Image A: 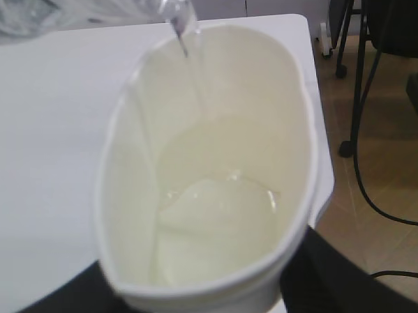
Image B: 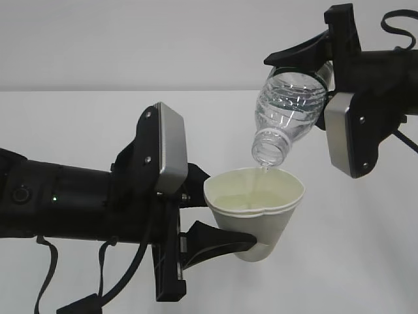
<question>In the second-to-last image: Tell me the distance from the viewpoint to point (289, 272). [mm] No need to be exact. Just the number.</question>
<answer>101</answer>
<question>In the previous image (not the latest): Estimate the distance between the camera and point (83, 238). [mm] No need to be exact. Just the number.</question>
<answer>327</answer>
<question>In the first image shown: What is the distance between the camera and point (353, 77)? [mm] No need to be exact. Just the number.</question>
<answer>1634</answer>
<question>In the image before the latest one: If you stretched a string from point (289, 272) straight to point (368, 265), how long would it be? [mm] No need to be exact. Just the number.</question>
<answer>1039</answer>
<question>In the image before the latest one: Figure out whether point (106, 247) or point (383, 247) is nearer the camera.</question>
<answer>point (106, 247)</answer>
